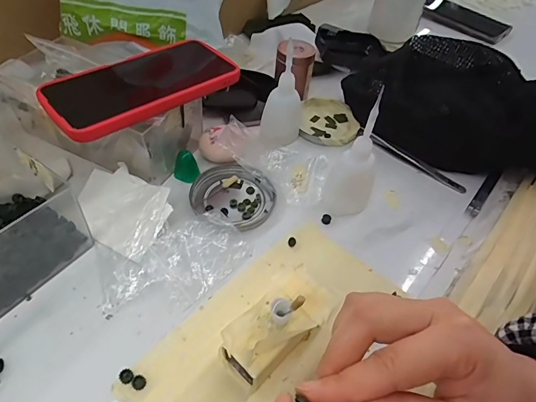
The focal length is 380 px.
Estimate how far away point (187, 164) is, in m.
0.36
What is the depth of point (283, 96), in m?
0.37
